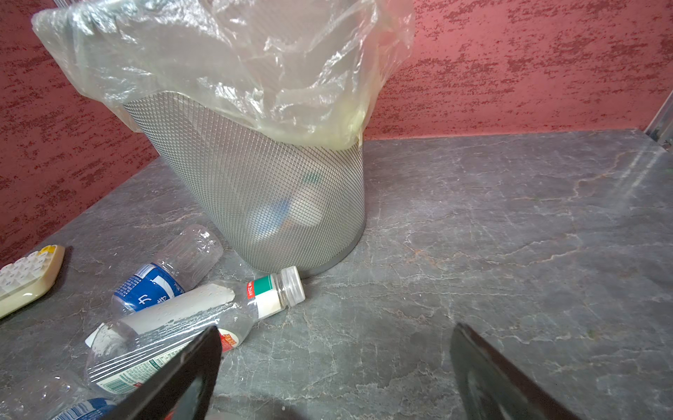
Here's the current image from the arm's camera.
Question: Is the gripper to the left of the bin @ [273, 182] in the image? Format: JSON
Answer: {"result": false}

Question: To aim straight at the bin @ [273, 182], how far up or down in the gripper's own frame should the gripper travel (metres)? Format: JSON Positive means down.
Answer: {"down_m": -0.005}

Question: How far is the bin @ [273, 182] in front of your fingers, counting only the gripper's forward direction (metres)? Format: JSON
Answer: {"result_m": 0.145}

